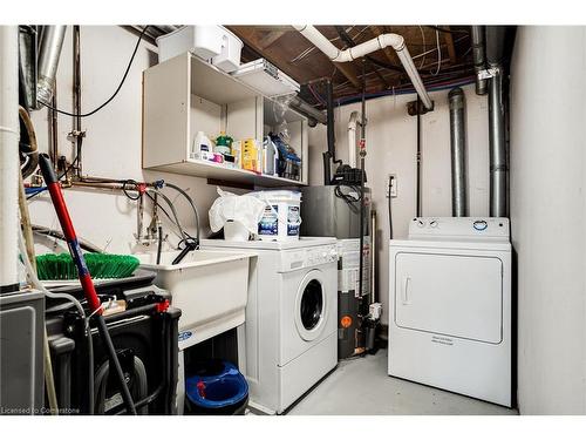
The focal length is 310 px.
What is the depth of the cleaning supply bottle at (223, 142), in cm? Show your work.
Edges: (223, 132), (223, 154)
Actual size ≈ 15.6 cm
Size in pixels = 154 − 132 = 22 px
Depth = focal length × actual size ÷ size in pixels = 310 × 15.6 ÷ 22 = 219.8 cm
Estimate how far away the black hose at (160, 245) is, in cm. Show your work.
Edges: (161, 225), (159, 264)
Actual size ≈ 22.1 cm
Size in pixels = √((161 − 159)² + (264 − 225)²) = 39 px
Depth = focal length × actual size ÷ size in pixels = 310 × 22.1 ÷ 39 = 175.7 cm
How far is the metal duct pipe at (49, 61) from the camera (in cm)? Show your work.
Edges: (55, 24), (37, 107)
Actual size ≈ 33.7 cm
Size in pixels = √((55 − 37)² + (107 − 24)²) = 85 px
Depth = focal length × actual size ÷ size in pixels = 310 × 33.7 ÷ 85 = 122.9 cm
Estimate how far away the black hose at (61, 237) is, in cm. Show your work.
Edges: (31, 227), (103, 251)
Actual size ≈ 35.4 cm
Size in pixels = √((103 − 31)² + (251 − 227)²) = 76 px
Depth = focal length × actual size ÷ size in pixels = 310 × 35.4 ÷ 76 = 144.4 cm
